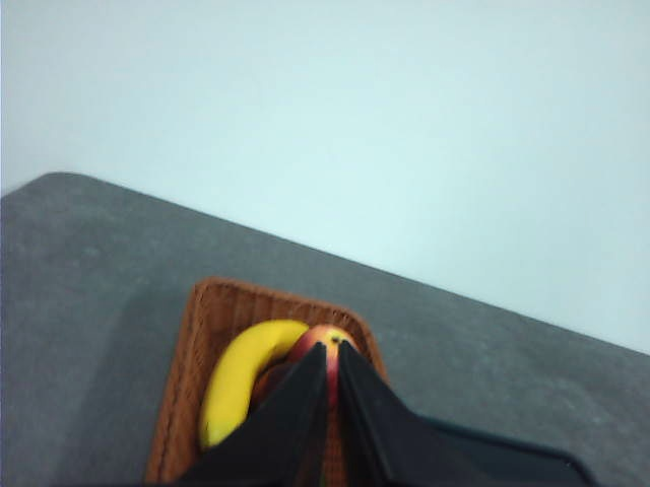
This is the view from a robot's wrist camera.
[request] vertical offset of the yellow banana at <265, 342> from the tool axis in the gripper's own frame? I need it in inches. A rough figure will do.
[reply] Down: 7 in
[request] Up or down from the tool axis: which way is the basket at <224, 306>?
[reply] Down
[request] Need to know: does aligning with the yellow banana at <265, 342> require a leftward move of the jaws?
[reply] Yes
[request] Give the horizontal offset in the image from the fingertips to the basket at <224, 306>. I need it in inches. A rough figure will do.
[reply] Left: 4 in
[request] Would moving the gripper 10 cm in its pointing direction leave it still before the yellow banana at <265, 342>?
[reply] Yes
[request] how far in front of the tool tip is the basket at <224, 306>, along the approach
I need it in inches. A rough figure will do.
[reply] 13 in
